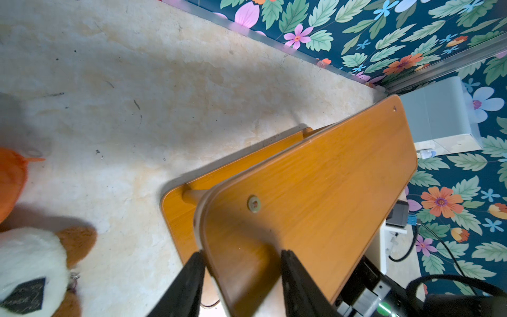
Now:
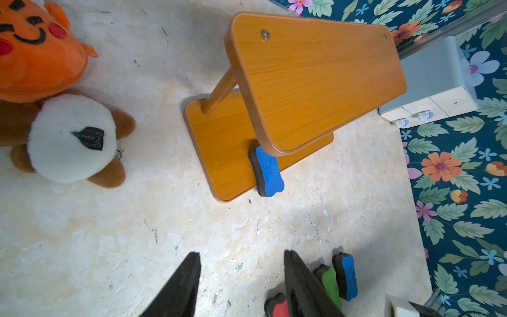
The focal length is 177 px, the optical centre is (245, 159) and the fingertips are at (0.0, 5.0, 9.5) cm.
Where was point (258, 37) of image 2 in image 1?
[243, 213]
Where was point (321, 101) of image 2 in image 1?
[327, 254]
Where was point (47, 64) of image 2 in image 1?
out of view
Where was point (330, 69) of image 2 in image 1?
[338, 195]
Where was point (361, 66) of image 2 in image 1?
[372, 165]
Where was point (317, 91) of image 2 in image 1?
[322, 242]
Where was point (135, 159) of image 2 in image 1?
[97, 281]
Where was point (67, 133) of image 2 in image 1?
out of view
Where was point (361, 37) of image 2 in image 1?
[371, 125]
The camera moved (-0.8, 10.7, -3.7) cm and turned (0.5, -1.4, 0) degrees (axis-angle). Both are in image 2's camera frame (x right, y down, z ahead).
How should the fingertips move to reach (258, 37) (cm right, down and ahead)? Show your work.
In image 1: (243, 213)
Lens distortion: small
With the camera's turn undone = (243, 213) rotated by (-0.5, 1.4, 0) degrees = (247, 215)
Disparity in y = 215 − 37 = 178 px
Pixels from centre = 215 − 159 = 56 px
Depth = (focal length × move down − pixels from centre × move ahead) ÷ disparity = (177 × 10.7 − 56 × (-3.7)) ÷ 178 = (1893.9 − (-207.2)) ÷ 178 = 2101.1 ÷ 178 = 11.8 cm
Right of the camera ≈ 0.9 cm
Down from the camera ≈ -7.7 cm
From the fingertips = (right, down, depth) − fingertips = (0.9, -7.7, 11.8) − (0.0, 5.0, 9.5) = (0.9, -12.7, 2.3) cm
Is that point where the fingertips would close? no
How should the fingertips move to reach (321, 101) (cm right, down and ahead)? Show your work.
In image 1: (327, 254)
Lens distortion: small
With the camera's turn undone = (327, 254) rotated by (-0.5, 1.4, 0) degrees = (333, 257)
Disparity in y = 257 − 101 = 156 px
Pixels from centre = 257 − 159 = 98 px
Depth = (focal length × move down − pixels from centre × move ahead) ÷ disparity = (177 × 10.7 − 98 × (-3.7)) ÷ 156 = (1893.9 − (-362.6)) ÷ 156 = 2256.5 ÷ 156 = 14.5 cm
Right of the camera ≈ 6.2 cm
Down from the camera ≈ -4.4 cm
From the fingertips = (right, down, depth) − fingertips = (6.2, -4.4, 14.5) − (0.0, 5.0, 9.5) = (6.2, -9.4, 5.0) cm
Is that point where the fingertips would close? no
